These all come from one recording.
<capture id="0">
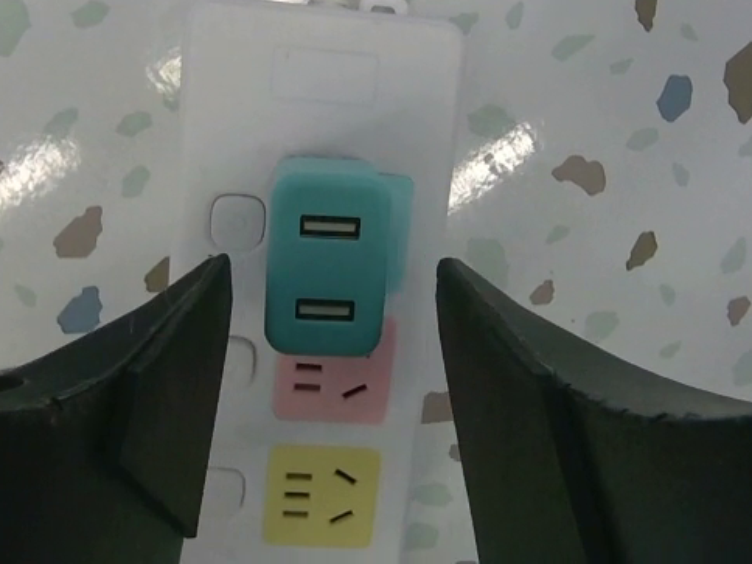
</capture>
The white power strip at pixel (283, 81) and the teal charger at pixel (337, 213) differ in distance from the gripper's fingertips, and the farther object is the white power strip.
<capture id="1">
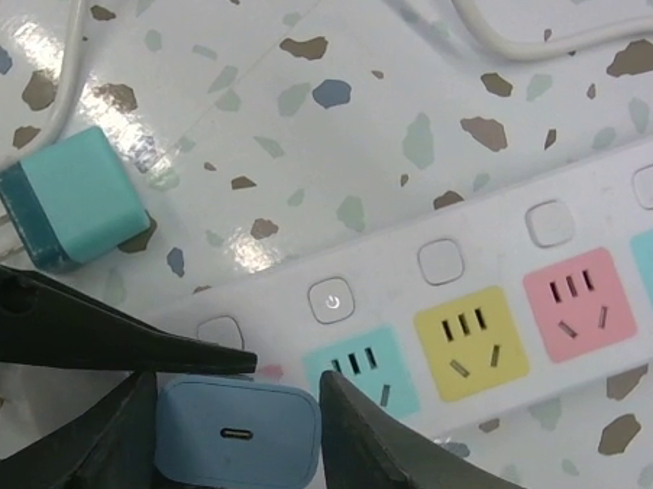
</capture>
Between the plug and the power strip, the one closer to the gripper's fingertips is the plug.
